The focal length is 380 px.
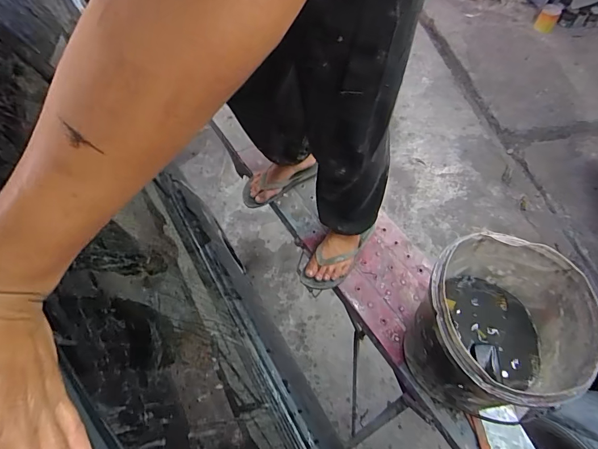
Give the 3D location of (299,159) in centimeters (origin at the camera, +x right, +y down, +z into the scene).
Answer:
(0.3, -17.6, 103.6)

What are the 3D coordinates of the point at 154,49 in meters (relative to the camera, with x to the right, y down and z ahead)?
(-0.061, -0.075, 0.168)

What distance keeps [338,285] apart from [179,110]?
0.790 metres

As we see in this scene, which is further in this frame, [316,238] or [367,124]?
[316,238]

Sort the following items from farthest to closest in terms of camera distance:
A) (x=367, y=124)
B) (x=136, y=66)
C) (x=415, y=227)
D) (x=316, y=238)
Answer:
(x=415, y=227) → (x=316, y=238) → (x=367, y=124) → (x=136, y=66)

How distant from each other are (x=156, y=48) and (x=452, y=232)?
220.9 cm

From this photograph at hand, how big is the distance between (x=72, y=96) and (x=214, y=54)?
7.2cm

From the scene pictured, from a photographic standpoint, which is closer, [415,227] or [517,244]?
[517,244]

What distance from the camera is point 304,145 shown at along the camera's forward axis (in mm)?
1003

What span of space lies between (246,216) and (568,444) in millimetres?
1695

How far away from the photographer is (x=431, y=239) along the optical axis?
212.8 centimetres

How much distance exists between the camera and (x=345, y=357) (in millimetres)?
1709

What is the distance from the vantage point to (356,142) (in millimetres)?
605

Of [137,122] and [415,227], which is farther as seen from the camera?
[415,227]

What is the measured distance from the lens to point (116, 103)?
7.12 inches

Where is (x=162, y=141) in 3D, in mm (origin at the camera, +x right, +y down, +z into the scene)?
(-69, -42, 199)

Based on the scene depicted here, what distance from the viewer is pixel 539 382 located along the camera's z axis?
65.6 centimetres

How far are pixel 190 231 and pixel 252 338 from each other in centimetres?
25.4

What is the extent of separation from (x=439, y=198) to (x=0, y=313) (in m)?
2.253

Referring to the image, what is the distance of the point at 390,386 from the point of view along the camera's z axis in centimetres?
166.4

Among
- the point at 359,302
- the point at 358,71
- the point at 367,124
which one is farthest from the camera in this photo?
the point at 359,302

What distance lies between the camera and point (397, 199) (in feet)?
7.464

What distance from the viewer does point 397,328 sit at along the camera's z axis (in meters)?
0.869
